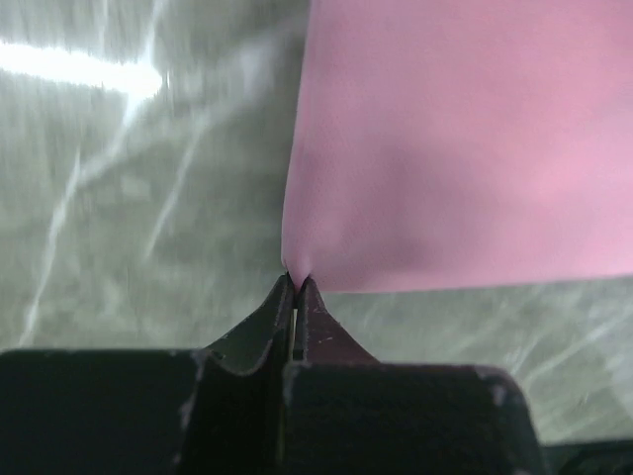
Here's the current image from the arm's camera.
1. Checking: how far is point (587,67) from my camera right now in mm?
116 millimetres
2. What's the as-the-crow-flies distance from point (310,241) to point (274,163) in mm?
30 millimetres
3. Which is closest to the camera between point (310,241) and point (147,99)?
point (147,99)
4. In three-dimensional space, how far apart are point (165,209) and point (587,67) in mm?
142 millimetres
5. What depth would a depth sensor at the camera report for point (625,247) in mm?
161 millimetres
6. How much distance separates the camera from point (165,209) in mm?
134 millimetres
